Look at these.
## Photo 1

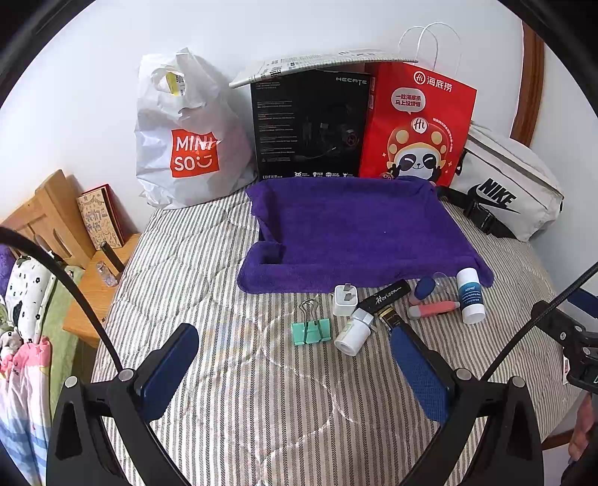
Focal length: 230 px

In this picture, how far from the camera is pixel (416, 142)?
The camera sees pixel (416, 142) at a depth of 14.1 inches.
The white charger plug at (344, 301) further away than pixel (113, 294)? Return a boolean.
false
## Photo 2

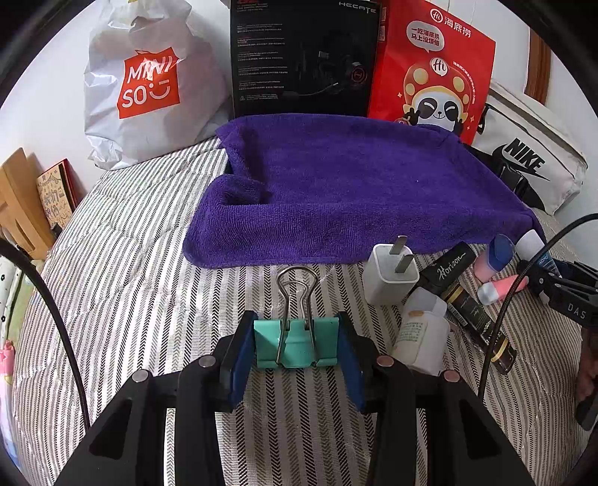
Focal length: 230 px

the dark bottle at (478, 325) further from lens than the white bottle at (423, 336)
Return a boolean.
true
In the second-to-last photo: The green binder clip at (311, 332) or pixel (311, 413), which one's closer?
Of pixel (311, 413) and the green binder clip at (311, 332), the camera is closer to pixel (311, 413).
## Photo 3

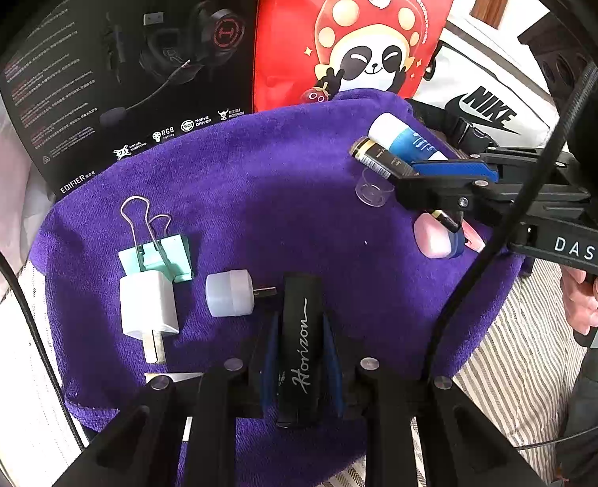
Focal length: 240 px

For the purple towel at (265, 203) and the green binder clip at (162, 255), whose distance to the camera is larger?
Seen from the camera, of the purple towel at (265, 203) and the green binder clip at (162, 255) the further one is the purple towel.
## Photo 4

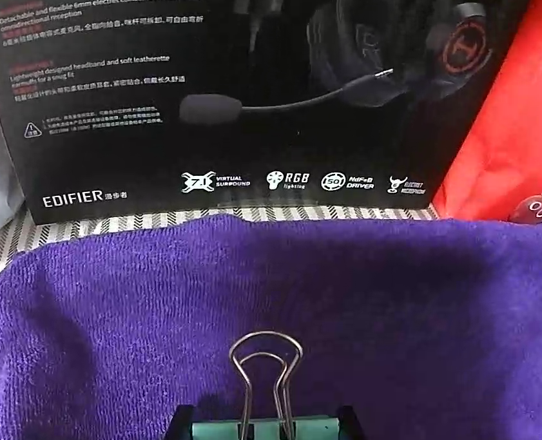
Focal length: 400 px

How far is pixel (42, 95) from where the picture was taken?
The camera sees pixel (42, 95) at a depth of 4.9 inches.
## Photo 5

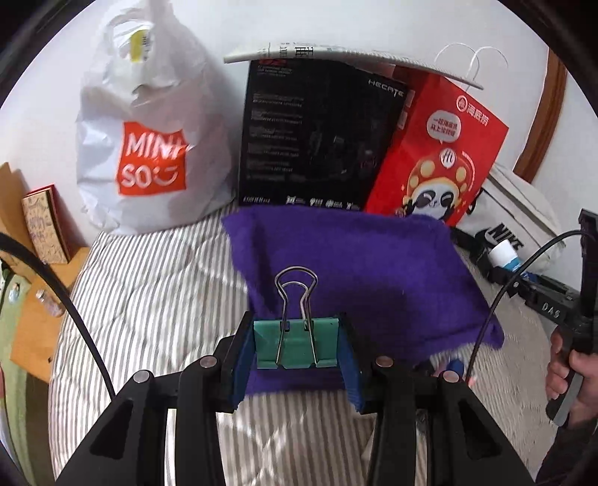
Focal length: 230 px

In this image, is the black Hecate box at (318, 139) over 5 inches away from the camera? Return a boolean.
true
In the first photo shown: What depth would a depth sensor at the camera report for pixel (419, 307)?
Looking through the camera, pixel (419, 307) is about 10.0 inches away.
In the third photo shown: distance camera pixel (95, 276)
Pixel (95, 276) sits 4.5 inches from the camera.
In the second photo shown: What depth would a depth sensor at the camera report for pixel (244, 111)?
The depth at pixel (244, 111) is 11.2 inches.
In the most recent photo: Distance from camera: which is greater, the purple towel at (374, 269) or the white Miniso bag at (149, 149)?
Ranking the purple towel at (374, 269) and the white Miniso bag at (149, 149) by depth, the farther comes out as the purple towel.
